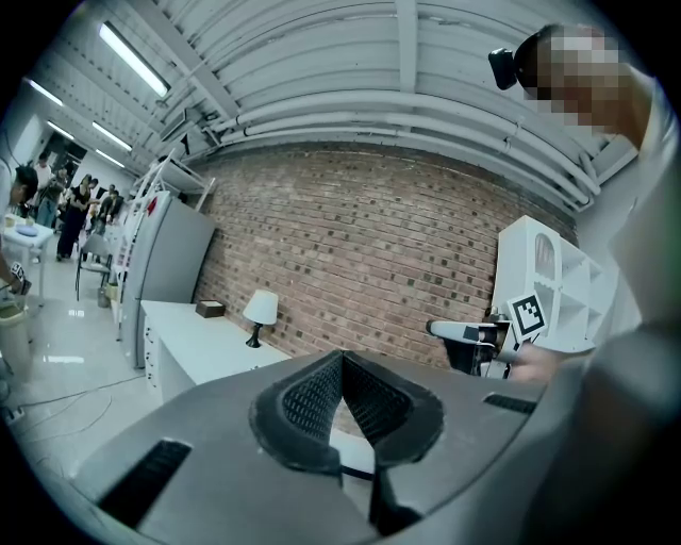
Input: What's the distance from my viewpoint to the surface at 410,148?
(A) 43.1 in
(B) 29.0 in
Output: (A) 43.1 in
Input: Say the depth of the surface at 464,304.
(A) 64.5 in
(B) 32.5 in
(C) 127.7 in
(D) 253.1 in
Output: (B) 32.5 in
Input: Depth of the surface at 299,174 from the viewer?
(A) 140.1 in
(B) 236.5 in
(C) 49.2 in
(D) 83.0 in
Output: (C) 49.2 in
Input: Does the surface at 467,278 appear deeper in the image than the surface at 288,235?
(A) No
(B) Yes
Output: (A) No
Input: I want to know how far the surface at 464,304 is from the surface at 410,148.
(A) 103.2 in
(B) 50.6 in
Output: (B) 50.6 in
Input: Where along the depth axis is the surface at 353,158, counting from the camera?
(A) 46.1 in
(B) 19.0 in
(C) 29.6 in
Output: (A) 46.1 in
